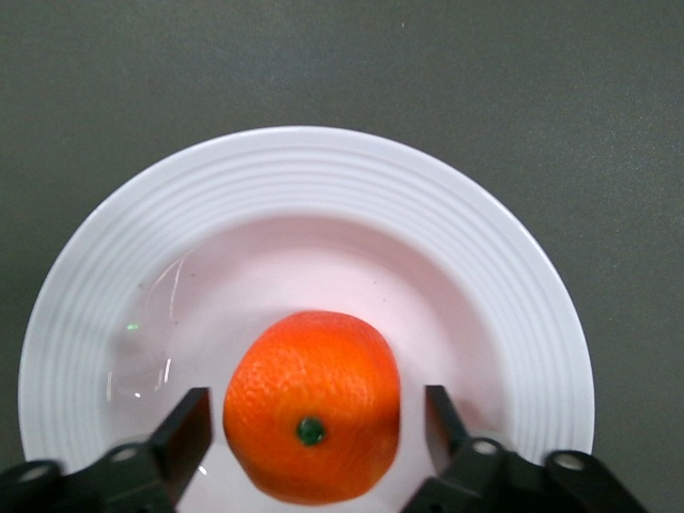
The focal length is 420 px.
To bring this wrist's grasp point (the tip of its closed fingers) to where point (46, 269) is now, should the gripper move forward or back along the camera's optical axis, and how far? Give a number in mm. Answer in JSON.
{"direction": "forward", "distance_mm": 27}

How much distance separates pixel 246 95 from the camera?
18.0cm

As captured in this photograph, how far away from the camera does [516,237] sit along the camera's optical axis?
149 mm

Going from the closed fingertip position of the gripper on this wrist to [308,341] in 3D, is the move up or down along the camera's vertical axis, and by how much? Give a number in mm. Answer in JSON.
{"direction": "up", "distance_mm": 35}

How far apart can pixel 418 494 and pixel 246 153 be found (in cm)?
12.0

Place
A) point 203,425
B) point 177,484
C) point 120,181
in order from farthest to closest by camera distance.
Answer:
point 120,181, point 203,425, point 177,484

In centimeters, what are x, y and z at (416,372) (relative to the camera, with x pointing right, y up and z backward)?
(3.1, -4.8, -18.0)

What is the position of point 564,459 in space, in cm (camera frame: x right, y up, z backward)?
(5.4, -4.9, -10.1)

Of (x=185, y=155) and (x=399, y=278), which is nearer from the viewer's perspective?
(x=185, y=155)

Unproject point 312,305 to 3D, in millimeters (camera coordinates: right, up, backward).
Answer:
(-14, -19, -179)

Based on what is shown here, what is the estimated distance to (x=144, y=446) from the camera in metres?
0.112

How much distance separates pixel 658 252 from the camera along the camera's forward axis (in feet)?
0.593

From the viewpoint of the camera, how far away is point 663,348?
0.606ft

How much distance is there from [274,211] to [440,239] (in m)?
0.064

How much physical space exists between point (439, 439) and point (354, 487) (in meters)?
0.033

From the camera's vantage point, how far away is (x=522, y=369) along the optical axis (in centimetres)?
15.9

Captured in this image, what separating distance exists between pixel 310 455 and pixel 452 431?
0.044 m

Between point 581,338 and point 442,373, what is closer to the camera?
point 581,338

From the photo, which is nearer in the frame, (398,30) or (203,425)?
(203,425)

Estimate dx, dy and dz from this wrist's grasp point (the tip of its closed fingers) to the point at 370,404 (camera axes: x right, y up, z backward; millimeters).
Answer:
(18, 16, 30)

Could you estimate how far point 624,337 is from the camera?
0.185 metres

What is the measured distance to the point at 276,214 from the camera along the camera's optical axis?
0.159 m

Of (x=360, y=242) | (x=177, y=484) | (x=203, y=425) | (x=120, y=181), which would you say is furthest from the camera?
(x=120, y=181)

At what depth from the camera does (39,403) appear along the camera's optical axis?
0.161 metres

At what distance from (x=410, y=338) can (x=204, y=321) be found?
9.0 centimetres

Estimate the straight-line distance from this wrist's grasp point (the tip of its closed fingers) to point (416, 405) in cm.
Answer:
4.5

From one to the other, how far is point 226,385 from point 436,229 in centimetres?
11.5
